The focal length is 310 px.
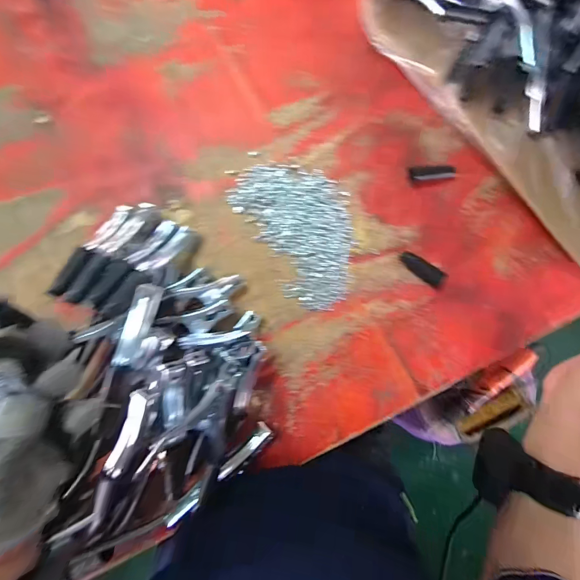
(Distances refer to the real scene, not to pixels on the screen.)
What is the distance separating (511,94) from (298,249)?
0.342m

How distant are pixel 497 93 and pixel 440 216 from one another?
0.556 feet

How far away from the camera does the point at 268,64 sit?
44.0cm

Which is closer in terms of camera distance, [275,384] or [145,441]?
[145,441]

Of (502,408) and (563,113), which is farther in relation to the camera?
(502,408)

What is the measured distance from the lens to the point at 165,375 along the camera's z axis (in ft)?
1.069

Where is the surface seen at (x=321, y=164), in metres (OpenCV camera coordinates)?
(0.044, -0.173, 0.425)

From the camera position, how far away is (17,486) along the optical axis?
0.230 m

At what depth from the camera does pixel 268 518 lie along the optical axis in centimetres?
43.6

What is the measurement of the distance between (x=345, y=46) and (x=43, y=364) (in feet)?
1.672

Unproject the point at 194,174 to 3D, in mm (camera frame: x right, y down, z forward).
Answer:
(-137, -168, 454)

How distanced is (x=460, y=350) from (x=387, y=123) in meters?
0.324

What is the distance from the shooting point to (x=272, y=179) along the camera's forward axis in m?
0.422

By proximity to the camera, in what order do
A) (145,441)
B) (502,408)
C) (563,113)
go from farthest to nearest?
(502,408) > (563,113) > (145,441)

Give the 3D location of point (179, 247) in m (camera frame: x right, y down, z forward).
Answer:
(-0.142, -0.056, 0.407)

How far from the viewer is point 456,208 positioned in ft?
1.375

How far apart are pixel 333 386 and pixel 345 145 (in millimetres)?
329

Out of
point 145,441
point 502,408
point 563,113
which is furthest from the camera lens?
point 502,408

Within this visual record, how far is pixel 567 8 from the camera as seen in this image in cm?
34.1

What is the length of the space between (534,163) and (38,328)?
1.895ft

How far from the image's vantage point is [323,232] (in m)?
0.414

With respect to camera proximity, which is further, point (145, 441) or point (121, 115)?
point (121, 115)

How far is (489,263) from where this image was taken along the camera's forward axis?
1.349 feet
